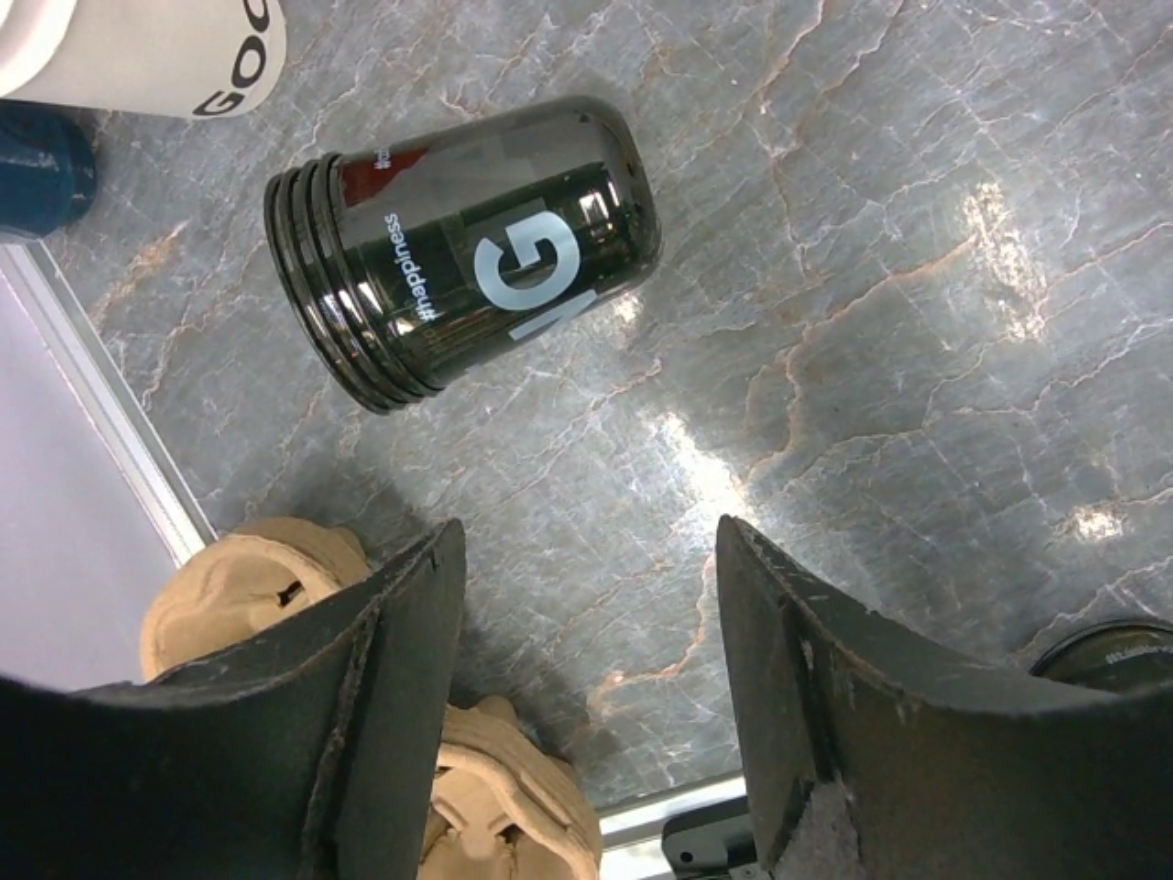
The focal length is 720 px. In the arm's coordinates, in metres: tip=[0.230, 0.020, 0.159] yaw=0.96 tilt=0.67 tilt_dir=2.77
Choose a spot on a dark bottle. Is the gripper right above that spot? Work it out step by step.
Dark bottle: at (429, 252)
Going straight down, the gripper lands at: (663, 403)
Offset right in the picture ≈ -0.062 m
Offset up in the picture ≈ 0.059 m
Picture right, in the arm's axes = (cos(yaw), sin(yaw)) = (cos(0.96), sin(0.96)) = (0.574, 0.819)
Picture up, in the arm's axes = (-sin(yaw), cos(yaw)) = (-0.819, 0.574)
Move = offset right × picture right + offset up × picture up = -0.062 × (0.574, 0.819) + 0.059 × (-0.819, 0.574) = (-0.084, -0.017) m
Target = tip + move = (0.230, 0.020) + (-0.084, -0.017) = (0.146, 0.003) m
Length of the move = √((-0.084)² + (-0.017)²) = 0.086 m
Lined up (within 0.02 m)? 0.086 ≥ 0.02, so no
